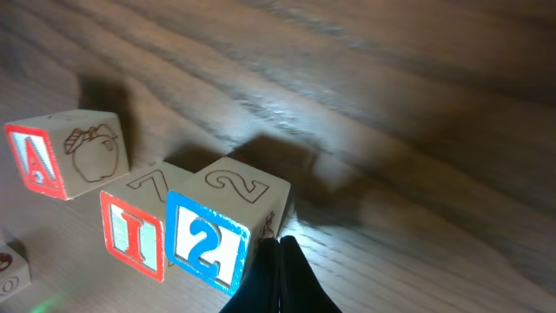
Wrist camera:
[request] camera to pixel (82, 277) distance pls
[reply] ~200 mm
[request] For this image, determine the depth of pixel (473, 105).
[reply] ~72 mm
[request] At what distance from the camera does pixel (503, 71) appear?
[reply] ~67 mm
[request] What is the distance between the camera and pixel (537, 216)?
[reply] ~74 mm
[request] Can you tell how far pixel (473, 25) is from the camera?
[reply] ~66 mm
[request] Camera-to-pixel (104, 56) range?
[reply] ~118 mm
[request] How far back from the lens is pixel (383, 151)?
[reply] ~85 mm
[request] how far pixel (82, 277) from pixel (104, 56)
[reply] ~166 mm
